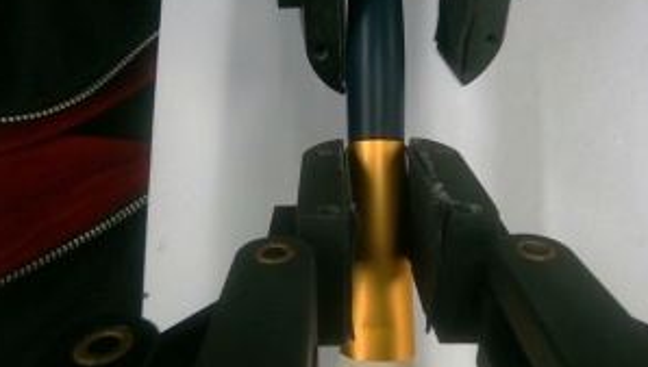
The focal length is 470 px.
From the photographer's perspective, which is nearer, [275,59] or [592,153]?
[592,153]

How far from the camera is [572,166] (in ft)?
0.533

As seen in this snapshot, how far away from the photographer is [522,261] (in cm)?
6.9

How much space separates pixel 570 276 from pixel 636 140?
122mm

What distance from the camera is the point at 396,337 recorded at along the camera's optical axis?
0.087m

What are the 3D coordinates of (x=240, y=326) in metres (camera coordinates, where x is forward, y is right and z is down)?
(0.058, -0.010, 0.018)

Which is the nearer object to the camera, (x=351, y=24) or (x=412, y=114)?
(x=351, y=24)

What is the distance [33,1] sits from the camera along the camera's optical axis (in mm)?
224

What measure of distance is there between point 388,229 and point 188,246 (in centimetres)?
12.1

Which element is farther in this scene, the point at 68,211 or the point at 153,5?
the point at 153,5

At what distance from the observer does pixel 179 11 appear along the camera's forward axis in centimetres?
21.1

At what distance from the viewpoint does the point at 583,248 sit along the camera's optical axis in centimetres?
15.7

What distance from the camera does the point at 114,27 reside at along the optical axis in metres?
0.225

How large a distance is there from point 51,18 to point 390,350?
219 millimetres

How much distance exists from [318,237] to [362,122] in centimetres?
2.7

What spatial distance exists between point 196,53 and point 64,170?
0.074 metres

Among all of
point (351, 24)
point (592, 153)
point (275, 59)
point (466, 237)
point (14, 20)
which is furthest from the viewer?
point (14, 20)

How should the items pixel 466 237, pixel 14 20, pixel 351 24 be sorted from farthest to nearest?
pixel 14 20
pixel 351 24
pixel 466 237

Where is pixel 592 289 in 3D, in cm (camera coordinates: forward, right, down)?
(6.3, 3.7, 1.5)

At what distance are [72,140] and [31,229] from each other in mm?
41

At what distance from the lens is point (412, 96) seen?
0.180 metres

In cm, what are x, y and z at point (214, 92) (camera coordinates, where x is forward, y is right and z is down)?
(20.0, -4.5, -3.8)

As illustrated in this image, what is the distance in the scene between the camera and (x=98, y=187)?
21.1 centimetres
